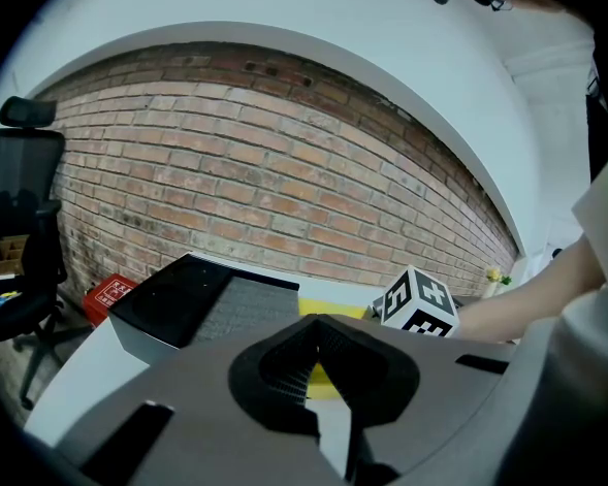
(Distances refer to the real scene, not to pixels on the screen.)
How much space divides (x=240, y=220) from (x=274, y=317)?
1.062ft

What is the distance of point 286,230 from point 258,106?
0.39 m

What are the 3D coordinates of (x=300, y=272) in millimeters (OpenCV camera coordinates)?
(-11, 104, 536)

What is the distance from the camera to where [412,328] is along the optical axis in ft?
0.39

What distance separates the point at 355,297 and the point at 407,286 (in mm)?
377

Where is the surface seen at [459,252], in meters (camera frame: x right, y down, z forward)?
(0.899, 0.059, 0.661)

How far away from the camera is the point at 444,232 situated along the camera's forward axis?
0.60 meters

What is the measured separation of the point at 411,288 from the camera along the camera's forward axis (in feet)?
0.44

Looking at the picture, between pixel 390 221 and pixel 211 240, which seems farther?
pixel 390 221

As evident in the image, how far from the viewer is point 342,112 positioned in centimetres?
39.9

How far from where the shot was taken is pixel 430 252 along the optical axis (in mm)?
614

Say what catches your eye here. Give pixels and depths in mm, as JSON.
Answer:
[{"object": "box", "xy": [330, 309], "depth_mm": 346}]

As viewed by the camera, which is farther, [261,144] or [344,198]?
[344,198]

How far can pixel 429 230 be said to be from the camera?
1.891ft

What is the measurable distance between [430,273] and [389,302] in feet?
2.44

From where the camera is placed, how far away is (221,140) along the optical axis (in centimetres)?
38.0

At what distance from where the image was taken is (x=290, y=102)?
37.3cm

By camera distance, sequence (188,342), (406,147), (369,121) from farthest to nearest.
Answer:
(406,147) > (369,121) > (188,342)
